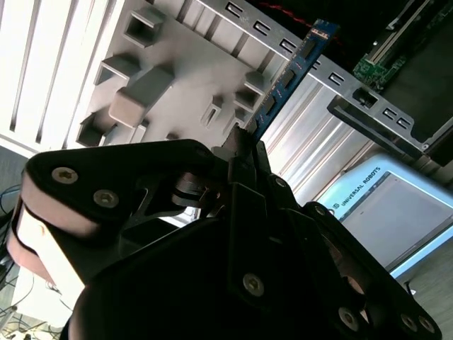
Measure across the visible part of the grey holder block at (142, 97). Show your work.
Physical size ~ 2.9 cm
Edges: (128, 86), (153, 105)
Size in the image = sqrt((153 - 128)**2 + (105 - 86)**2) = 31 px
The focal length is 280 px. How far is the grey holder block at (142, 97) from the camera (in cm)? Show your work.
Distance from the camera = focal length * physical size / size in the image = 280 * 2.9 / 31 = 26.2 cm
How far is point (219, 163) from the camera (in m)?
0.124
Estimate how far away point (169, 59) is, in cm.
36.3
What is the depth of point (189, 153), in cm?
11.3
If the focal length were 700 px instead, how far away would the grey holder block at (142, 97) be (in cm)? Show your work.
Distance from the camera = focal length * physical size / size in the image = 700 * 2.9 / 31 = 65.5 cm
